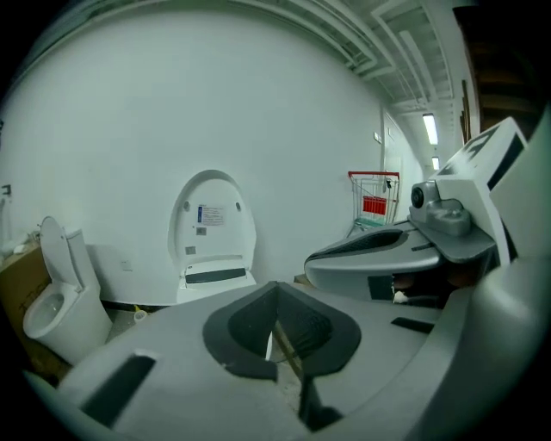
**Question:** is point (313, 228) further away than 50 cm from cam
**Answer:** Yes

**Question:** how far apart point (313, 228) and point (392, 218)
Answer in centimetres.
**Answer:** 90.4 cm

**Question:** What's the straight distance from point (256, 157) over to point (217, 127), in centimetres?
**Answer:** 28.7 cm

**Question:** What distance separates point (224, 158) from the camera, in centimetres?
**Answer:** 66.7 cm

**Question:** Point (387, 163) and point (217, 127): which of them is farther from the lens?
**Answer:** Point (387, 163)

